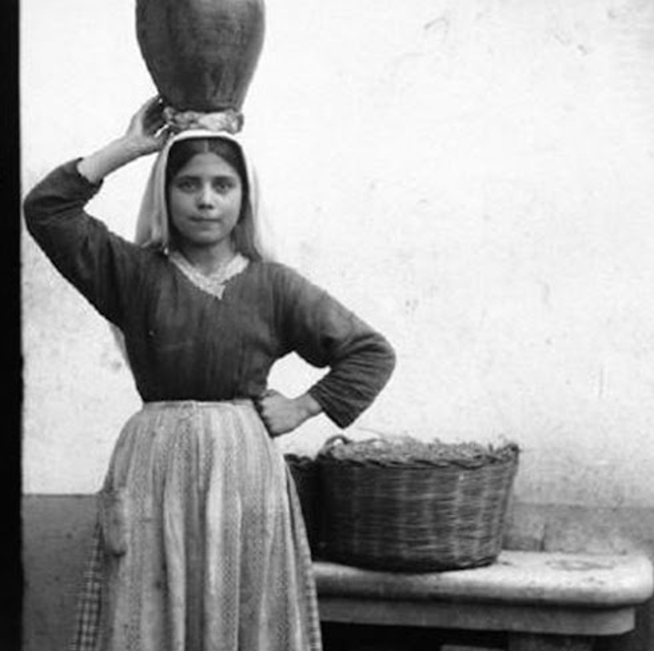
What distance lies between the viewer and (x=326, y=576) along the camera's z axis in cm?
312

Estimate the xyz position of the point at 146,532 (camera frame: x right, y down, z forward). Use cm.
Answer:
(-41, 47, 272)

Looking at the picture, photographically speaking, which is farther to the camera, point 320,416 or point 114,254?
point 320,416

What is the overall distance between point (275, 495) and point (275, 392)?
0.81 ft

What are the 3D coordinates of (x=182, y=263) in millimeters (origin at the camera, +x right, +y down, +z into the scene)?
(-342, -147, 2825)

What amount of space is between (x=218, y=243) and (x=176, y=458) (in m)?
0.51

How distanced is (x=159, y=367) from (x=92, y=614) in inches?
23.6

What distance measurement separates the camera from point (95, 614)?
279cm

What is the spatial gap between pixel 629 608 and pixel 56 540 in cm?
159

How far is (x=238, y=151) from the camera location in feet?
9.16

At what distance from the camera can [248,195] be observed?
282cm

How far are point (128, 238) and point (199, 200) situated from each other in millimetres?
598

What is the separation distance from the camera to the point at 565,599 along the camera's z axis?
3.07 meters

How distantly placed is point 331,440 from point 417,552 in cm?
37

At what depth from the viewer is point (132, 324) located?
2803 millimetres

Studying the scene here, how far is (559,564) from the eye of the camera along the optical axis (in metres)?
3.21

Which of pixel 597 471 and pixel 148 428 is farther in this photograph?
pixel 597 471

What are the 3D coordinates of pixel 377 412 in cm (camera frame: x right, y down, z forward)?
(14, 24, 334)

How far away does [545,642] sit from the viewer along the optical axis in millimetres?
3146

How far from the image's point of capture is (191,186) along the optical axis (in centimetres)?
277

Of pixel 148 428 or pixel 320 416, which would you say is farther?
pixel 320 416
